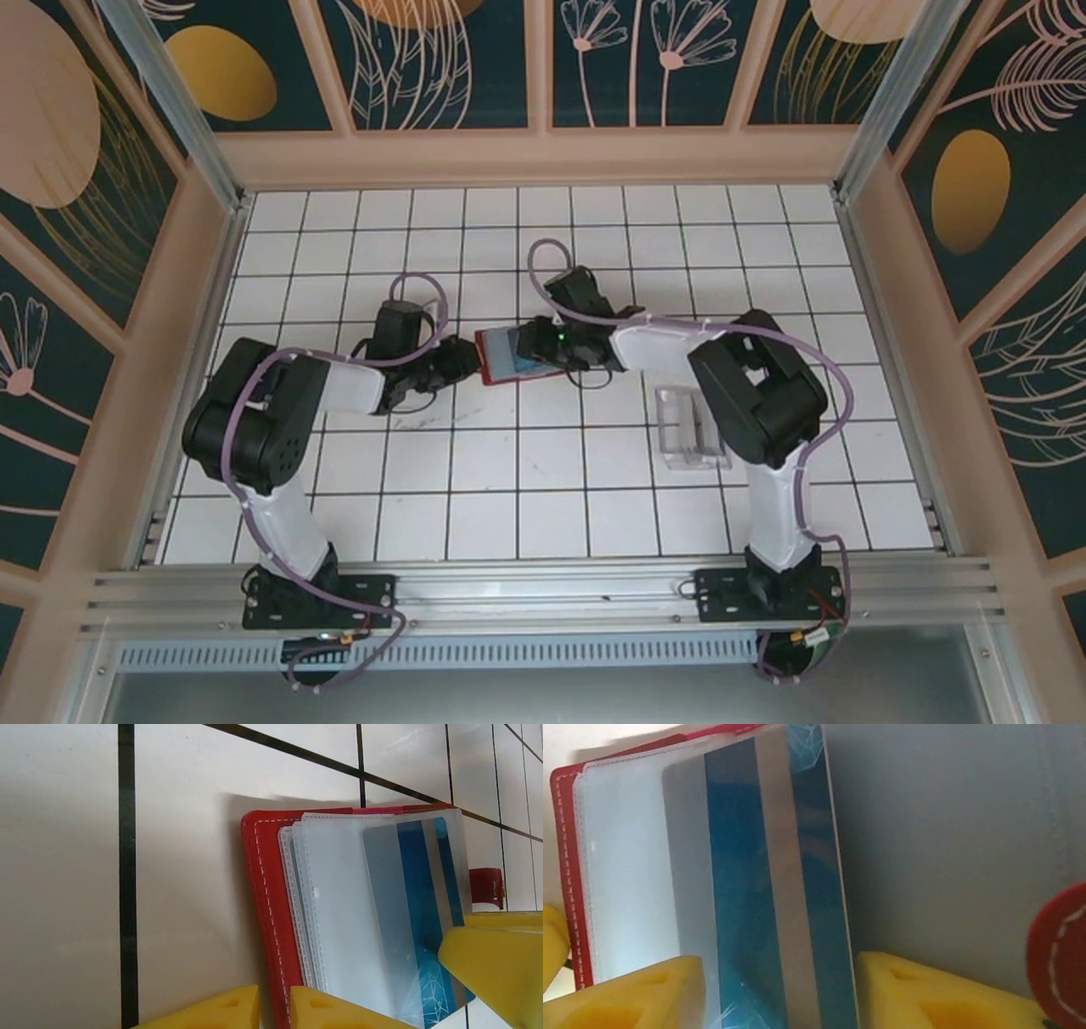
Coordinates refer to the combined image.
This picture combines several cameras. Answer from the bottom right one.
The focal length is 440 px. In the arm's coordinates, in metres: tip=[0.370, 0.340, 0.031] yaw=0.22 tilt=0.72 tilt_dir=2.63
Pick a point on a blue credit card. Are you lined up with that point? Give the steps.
Blue credit card: pixel (771, 911)
Going straight down, the gripper lands at: (779, 977)
Error right in the image ≈ 0.000 m
Error up in the image ≈ 0.014 m
Image right, in the arm's axes = (cos(yaw), sin(yaw)) = (cos(0.22), sin(0.22)) = (0.976, 0.218)
Image up, in the arm's axes = (-sin(yaw), cos(yaw)) = (-0.218, 0.976)
Move = error right × image right + error up × image up = 0.000 × (0.976, 0.218) + 0.014 × (-0.218, 0.976) = (-0.003, 0.014) m
Target = tip + move = (0.370, 0.340) + (-0.003, 0.014) = (0.367, 0.354) m
Length of the move = √((-0.003)² + 0.014²) = 0.014 m
Lined up (within 0.02 m)? 0.014 < 0.02, so yes
